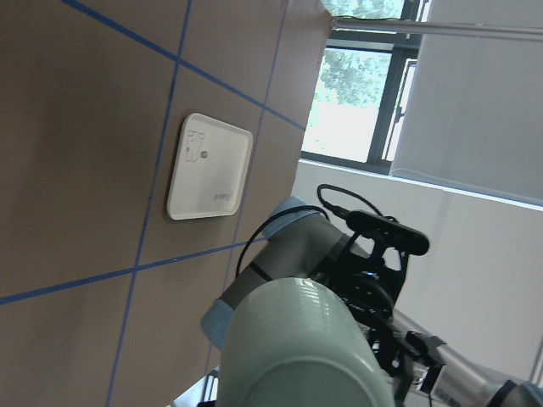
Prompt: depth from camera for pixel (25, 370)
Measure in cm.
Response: Maybe 57.7 cm.

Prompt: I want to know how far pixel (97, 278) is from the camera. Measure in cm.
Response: Pixel (97, 278) sits about 66.7 cm away.

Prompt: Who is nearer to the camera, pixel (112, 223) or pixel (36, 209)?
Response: Pixel (36, 209) sits closer.

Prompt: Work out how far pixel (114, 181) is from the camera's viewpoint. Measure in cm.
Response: It's about 64.9 cm away.

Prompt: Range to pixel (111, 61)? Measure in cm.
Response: I'd estimate 58.5 cm.

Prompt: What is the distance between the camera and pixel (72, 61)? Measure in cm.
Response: 52.6 cm.

